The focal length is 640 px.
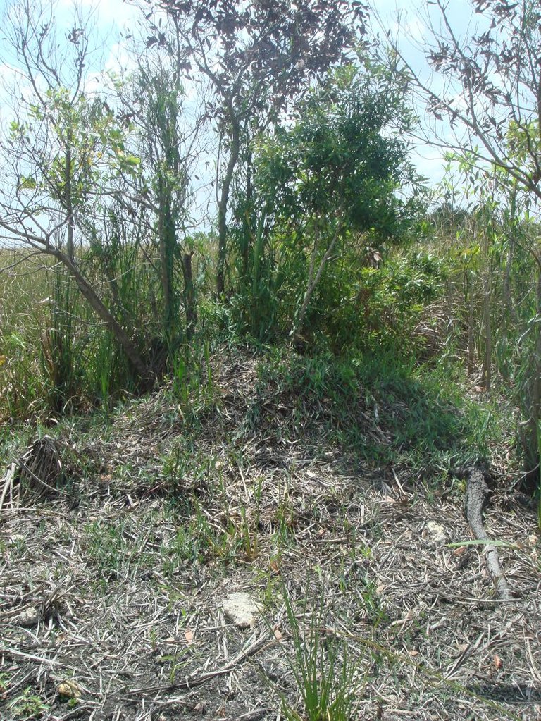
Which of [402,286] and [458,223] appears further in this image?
[458,223]

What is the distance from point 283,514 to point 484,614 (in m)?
1.13

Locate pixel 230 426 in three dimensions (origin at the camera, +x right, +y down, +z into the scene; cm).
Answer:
(-27, 44, 434)

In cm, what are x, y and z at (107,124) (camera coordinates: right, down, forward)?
(-121, -174, 474)

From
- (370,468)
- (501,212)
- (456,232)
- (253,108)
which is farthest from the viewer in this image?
(456,232)

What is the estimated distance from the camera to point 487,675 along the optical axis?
8.15 ft

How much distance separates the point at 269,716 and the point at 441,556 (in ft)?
4.43

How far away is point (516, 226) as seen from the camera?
14.5 feet

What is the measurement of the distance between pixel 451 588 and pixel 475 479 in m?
0.94

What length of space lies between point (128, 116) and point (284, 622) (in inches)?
164

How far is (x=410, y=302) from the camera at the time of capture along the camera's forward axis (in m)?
5.84

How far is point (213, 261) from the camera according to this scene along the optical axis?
226 inches

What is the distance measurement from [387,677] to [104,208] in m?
4.14

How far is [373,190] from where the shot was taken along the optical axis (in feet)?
16.0

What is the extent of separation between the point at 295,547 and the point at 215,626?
0.70m

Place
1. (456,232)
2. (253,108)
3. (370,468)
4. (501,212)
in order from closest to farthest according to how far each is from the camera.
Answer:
(370,468) < (501,212) < (253,108) < (456,232)

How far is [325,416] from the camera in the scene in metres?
4.43

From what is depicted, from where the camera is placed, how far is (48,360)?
17.2 ft

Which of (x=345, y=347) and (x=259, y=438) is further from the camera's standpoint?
(x=345, y=347)

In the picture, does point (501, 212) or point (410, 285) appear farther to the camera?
point (410, 285)

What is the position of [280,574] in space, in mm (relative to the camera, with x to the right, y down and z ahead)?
(49, 1032, 3088)

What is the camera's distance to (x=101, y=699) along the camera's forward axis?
7.87ft

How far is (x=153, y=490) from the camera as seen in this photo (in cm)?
378
